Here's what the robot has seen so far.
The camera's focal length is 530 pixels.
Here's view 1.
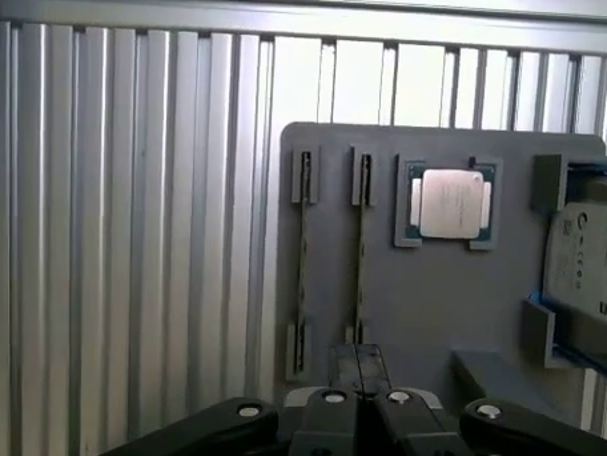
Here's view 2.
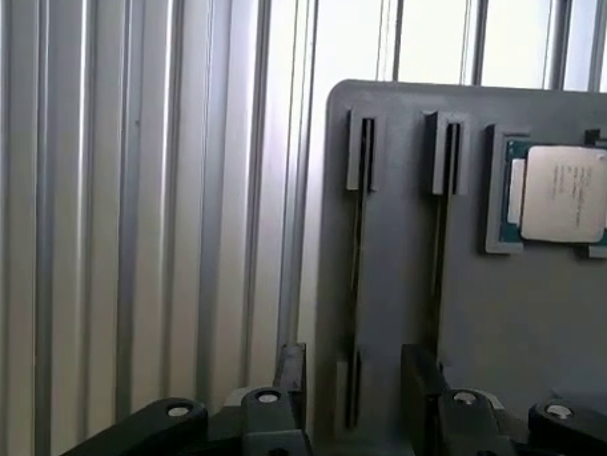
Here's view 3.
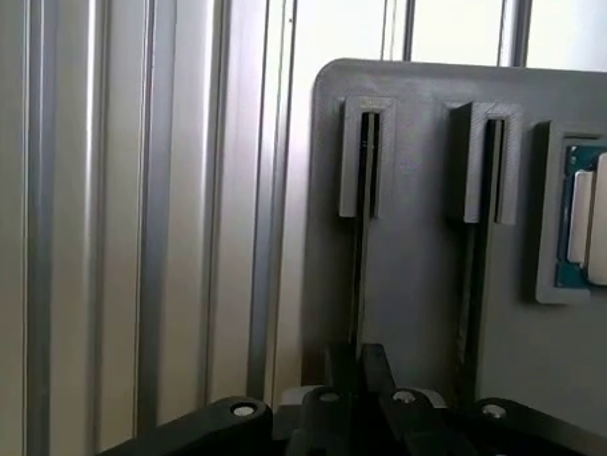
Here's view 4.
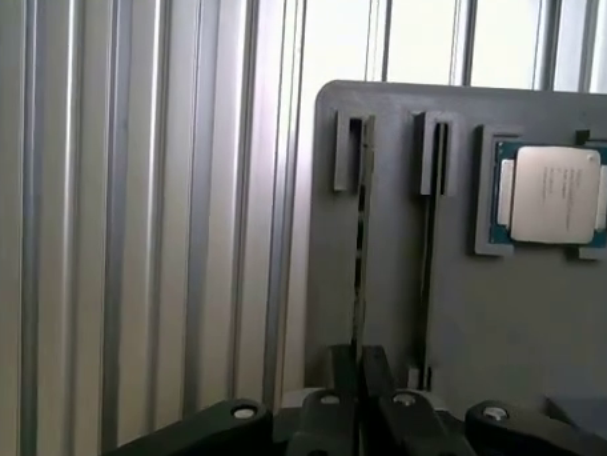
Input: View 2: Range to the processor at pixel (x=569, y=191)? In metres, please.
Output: 0.228 meters.
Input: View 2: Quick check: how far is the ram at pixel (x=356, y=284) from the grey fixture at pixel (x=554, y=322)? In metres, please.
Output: 0.097 meters.
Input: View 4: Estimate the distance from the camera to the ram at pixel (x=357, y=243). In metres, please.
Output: 0.244 meters.
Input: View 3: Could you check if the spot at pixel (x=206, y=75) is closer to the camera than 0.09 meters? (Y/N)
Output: N.
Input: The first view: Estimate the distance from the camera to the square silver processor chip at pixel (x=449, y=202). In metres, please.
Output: 0.320 meters.
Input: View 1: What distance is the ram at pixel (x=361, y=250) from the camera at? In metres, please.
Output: 0.332 meters.
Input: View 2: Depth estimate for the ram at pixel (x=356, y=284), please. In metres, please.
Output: 0.246 meters.
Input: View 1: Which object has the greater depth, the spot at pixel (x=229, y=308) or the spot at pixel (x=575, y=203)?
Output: The spot at pixel (x=229, y=308).
